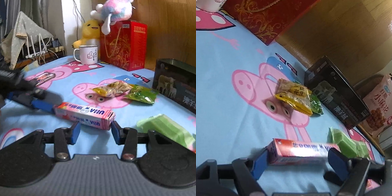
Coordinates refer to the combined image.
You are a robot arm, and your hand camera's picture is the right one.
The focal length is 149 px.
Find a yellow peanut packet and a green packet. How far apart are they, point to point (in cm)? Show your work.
Yellow peanut packet: at (295, 97), depth ≈ 22.6 cm
Green packet: at (315, 104), depth ≈ 30.2 cm
Gap in the image plane ≈ 3.8 cm
Depth gap = 30.2 - 22.6 = 7.6 cm
Straight-line distance = sqrt(gap in the image plane^2 + depth gap^2) = sqrt(3.8^2 + 7.6^2) = 8.5 cm
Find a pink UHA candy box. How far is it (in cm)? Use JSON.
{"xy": [301, 152], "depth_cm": 15.1}
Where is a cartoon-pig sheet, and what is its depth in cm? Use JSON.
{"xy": [207, 98], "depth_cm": 13.1}
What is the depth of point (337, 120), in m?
0.389
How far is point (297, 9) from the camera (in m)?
0.289
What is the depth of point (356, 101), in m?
0.374
